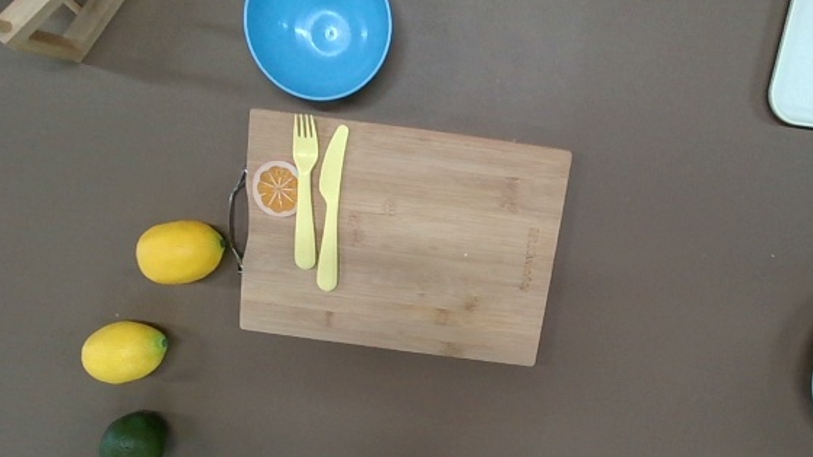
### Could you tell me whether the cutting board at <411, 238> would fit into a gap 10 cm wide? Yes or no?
no

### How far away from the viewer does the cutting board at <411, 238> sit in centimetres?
59.6

